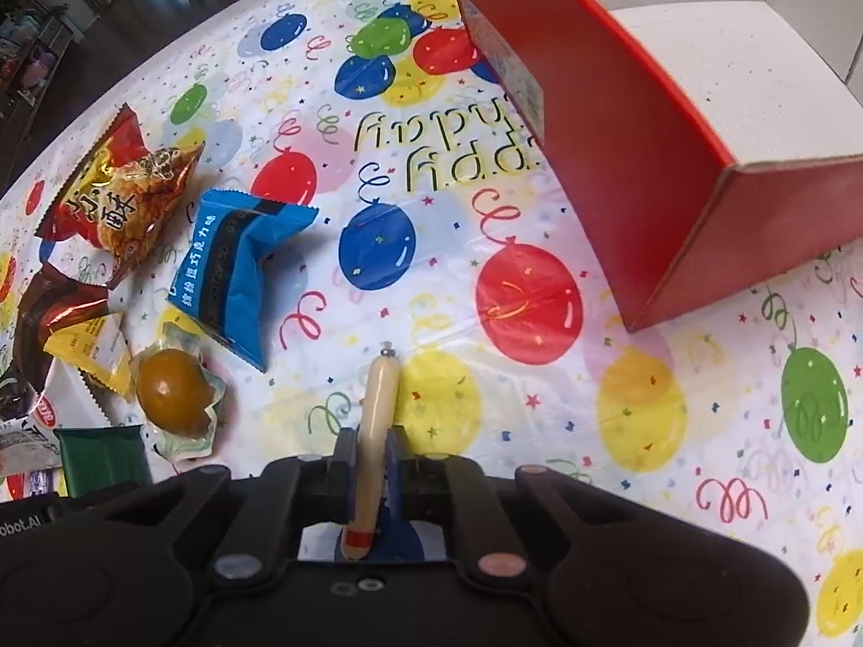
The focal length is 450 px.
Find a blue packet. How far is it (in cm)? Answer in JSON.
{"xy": [239, 228], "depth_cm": 18.6}
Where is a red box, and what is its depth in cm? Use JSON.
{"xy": [687, 214], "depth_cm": 8.6}
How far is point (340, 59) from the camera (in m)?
0.26
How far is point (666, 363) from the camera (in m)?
0.15
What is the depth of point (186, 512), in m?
0.07
